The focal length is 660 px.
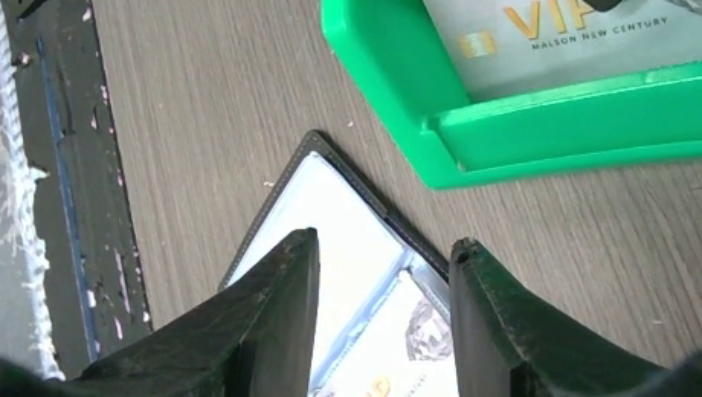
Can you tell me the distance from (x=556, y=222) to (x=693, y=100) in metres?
0.078

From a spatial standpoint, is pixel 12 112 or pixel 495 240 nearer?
pixel 495 240

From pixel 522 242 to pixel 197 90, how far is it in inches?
7.89

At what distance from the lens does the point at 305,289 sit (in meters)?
0.127

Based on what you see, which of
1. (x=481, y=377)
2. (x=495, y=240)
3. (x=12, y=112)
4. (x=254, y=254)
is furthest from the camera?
(x=12, y=112)

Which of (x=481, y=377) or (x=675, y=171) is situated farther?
(x=675, y=171)

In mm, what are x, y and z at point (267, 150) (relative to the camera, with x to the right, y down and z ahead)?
(-39, -23, 320)

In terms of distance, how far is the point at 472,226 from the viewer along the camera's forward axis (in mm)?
248

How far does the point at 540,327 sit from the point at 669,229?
134 millimetres

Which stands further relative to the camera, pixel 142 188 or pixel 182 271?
pixel 142 188

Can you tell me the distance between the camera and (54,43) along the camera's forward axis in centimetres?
45.3

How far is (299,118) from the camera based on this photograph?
1.004 feet

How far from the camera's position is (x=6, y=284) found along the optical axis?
49.0cm

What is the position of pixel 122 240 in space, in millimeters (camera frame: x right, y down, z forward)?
(-134, 24, 400)

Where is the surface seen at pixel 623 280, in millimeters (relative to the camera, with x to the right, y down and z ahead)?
(89, 27, 211)

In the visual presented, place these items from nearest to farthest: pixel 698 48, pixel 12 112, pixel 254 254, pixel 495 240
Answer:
1. pixel 698 48
2. pixel 495 240
3. pixel 254 254
4. pixel 12 112

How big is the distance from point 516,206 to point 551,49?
0.068 meters

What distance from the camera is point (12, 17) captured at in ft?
1.596

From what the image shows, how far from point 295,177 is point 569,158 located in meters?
0.134

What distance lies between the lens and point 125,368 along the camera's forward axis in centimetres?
7.7

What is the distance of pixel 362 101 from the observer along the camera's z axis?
0.282 metres

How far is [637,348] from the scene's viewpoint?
209 millimetres

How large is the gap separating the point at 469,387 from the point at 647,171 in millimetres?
132
